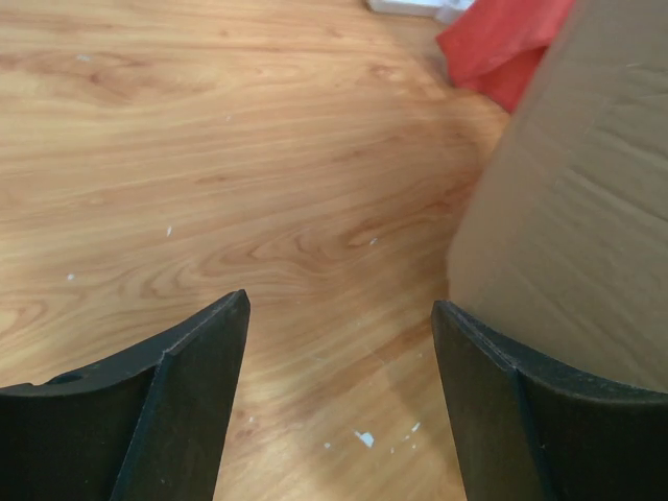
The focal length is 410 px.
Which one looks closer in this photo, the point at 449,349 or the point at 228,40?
the point at 449,349

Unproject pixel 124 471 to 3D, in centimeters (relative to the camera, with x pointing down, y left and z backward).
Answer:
(3.7, 3.7, -6.9)

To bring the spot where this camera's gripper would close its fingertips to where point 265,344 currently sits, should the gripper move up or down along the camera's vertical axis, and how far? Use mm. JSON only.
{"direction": "down", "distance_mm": 41}

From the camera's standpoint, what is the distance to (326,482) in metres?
0.242

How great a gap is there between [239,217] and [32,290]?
0.134 meters

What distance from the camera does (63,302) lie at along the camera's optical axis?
0.740 feet

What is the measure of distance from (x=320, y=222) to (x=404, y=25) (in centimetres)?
40.9

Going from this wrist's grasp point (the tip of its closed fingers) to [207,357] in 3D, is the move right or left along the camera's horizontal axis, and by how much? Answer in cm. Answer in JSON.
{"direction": "left", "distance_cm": 3.4}

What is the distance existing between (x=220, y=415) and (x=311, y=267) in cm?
19.7

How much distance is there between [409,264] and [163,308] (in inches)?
8.07

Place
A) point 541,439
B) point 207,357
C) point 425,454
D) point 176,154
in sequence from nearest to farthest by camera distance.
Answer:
1. point 541,439
2. point 207,357
3. point 425,454
4. point 176,154

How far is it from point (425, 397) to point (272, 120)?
268 mm

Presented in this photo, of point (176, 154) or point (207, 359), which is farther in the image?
point (176, 154)

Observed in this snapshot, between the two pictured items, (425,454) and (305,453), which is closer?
(305,453)

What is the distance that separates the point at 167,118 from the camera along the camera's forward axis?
0.318 metres

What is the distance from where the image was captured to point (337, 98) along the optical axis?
429mm

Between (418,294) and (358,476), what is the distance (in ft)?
0.497

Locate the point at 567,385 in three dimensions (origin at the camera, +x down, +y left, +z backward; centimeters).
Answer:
(2.4, -4.1, -7.2)

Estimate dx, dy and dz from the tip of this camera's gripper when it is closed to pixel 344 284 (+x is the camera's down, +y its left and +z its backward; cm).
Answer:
(0.5, -0.4, -16.9)

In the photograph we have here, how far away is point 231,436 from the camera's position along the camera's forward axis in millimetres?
232

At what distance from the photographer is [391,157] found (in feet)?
1.391

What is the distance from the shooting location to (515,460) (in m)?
0.077

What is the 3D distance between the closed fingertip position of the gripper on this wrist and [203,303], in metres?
0.143

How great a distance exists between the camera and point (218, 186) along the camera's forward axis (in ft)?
1.015

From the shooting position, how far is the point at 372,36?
1.731ft

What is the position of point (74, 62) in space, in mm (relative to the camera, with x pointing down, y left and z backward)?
(-145, 201, -304)

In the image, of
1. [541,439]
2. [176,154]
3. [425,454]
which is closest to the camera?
[541,439]
